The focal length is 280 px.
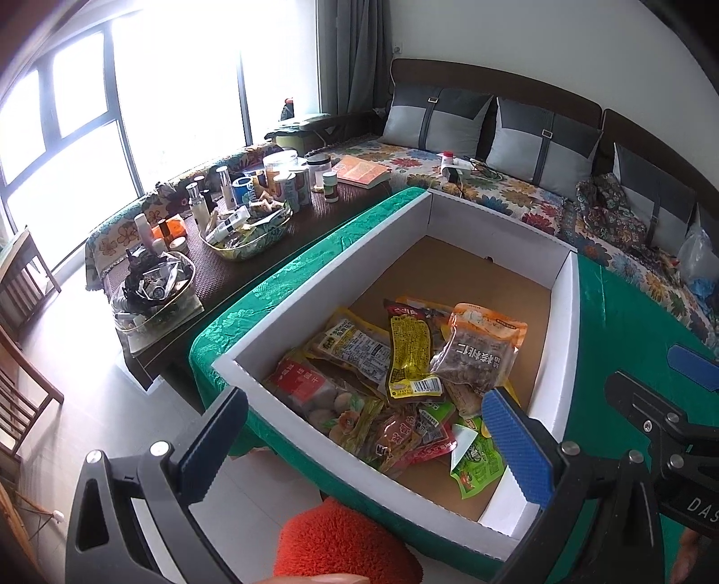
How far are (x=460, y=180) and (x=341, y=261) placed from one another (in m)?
0.86

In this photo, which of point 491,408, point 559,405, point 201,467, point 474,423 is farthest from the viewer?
point 474,423

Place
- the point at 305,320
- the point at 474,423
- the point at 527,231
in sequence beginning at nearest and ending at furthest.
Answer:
the point at 474,423 → the point at 305,320 → the point at 527,231

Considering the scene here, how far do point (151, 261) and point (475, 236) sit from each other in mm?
735

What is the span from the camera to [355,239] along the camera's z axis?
55.8 centimetres

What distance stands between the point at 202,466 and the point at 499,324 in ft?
1.19

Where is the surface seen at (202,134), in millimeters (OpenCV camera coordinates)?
(-1680, -1832, 2100)

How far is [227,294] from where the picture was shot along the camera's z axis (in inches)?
22.77

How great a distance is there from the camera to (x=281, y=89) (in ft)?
6.50

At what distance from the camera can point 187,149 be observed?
2075mm

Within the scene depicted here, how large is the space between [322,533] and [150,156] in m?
3.08

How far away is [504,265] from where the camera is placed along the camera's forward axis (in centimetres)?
49.0

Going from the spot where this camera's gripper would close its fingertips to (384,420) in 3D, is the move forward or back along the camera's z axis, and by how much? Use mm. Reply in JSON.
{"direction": "forward", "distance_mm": 147}

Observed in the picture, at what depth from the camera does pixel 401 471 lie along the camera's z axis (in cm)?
25.5

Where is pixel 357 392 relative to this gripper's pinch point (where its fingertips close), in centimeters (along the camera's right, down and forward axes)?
(-0.6, 5.5, 15.8)

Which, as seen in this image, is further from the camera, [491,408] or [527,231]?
[527,231]

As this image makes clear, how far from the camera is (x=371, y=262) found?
0.42 metres

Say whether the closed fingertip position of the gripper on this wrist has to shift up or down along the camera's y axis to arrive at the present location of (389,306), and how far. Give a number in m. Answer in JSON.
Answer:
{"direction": "up", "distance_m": 0.039}

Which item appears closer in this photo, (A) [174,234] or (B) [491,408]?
(B) [491,408]

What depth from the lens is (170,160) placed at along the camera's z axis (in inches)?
78.11

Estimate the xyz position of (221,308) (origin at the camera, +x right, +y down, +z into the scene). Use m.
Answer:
(-0.320, -0.001, 0.568)

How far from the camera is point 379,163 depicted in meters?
1.12

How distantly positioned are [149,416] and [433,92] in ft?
7.51

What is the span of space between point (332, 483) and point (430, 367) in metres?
0.18

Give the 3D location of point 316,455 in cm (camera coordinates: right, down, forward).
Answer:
(-3.6, 11.2, 18.9)

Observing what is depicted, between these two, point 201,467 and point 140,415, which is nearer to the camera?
point 201,467

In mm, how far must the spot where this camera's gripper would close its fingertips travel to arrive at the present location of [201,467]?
84
